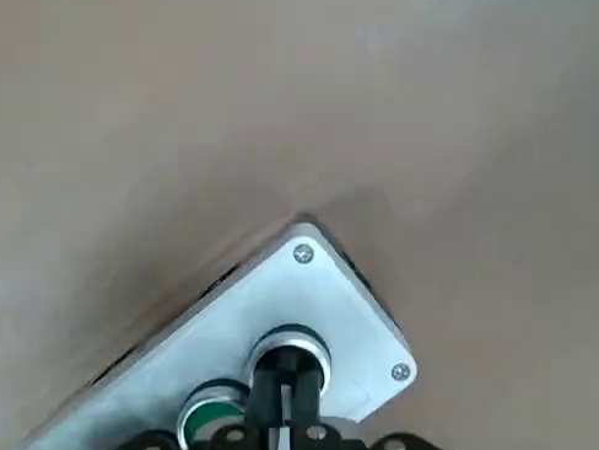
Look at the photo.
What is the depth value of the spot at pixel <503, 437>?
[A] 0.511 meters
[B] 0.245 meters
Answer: B
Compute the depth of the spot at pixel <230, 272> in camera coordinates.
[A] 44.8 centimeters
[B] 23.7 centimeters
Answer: B
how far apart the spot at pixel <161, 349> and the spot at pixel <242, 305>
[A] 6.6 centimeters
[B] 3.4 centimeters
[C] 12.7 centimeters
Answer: B
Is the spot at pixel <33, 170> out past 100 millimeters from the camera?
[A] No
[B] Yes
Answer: B
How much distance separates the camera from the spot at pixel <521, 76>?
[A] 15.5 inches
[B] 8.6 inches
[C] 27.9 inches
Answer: B
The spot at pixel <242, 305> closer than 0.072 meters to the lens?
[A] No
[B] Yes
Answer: A
